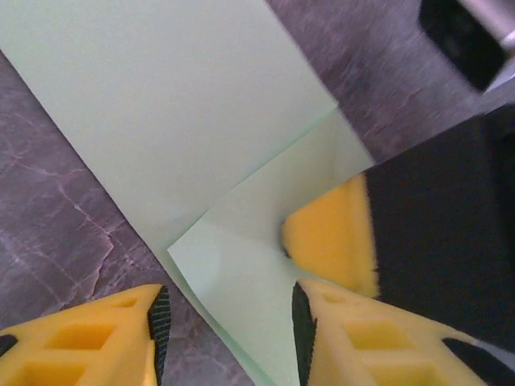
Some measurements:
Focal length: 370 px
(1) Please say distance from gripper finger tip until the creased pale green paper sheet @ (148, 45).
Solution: Around 0.09 metres to the creased pale green paper sheet @ (148, 45).
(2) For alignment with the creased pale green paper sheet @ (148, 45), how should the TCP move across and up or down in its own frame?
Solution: To center the creased pale green paper sheet @ (148, 45) on the tool axis, the gripper moves 0.03 metres left and 0.05 metres up.
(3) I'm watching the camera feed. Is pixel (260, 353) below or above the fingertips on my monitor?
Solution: In the image, pixel (260, 353) is below the fingertips.
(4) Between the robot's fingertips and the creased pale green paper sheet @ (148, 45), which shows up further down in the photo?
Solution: The robot's fingertips are further down in the photo.
